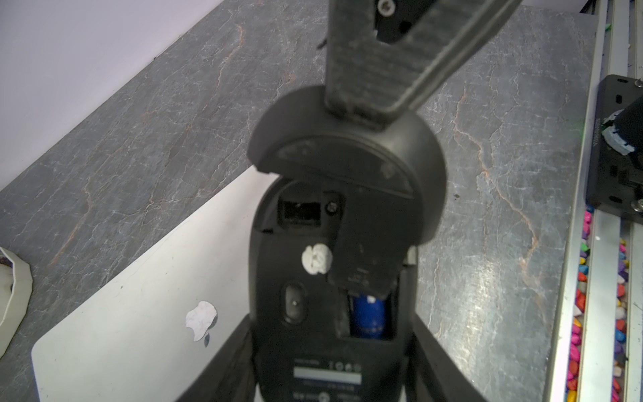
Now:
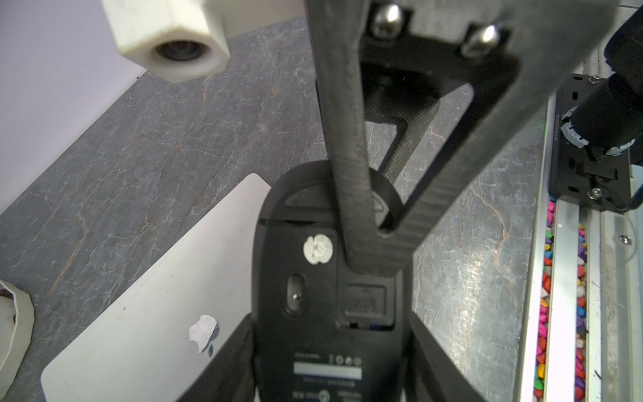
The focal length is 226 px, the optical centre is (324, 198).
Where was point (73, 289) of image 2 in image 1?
[72, 263]
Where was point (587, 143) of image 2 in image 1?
[633, 149]
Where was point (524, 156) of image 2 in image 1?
[558, 160]
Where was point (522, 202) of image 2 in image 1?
[555, 209]
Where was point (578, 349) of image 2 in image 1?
[615, 377]
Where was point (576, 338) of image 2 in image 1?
[613, 365]
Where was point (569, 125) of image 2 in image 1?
[612, 129]
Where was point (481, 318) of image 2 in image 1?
[504, 333]
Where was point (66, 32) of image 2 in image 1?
[87, 5]
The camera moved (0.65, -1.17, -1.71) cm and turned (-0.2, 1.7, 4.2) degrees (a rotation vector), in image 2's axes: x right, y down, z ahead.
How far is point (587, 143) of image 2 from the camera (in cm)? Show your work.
Same point in image 1: (633, 149)
Lens distortion: small
Corrected for the turn = (633, 149) rotated by (0.2, -1.7, -4.2) degrees = (611, 129)
Parallax in x = 611 - 587 = 24 px
Pixels from centre = 611 - 324 = 287 px
Depth = (focal length * move right - pixels from centre * move ahead) / parallax = (226 * 0.65 - 287 * (-1.71)) / 24 = (146.9 - (-490.77)) / 24 = 637.67 / 24 = 26.6 cm
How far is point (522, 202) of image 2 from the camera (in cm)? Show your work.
Same point in image 1: (555, 209)
Lens distortion: small
Corrected for the turn = (555, 209) rotated by (0.2, -1.7, -4.2) degrees = (542, 192)
Parallax in x = 542 - 522 = 20 px
Pixels from centre = 542 - 324 = 218 px
Depth = (focal length * move right - pixels from centre * move ahead) / parallax = (226 * 0.65 - 218 * (-1.71)) / 20 = (146.9 - (-372.78)) / 20 = 519.68 / 20 = 26.0 cm
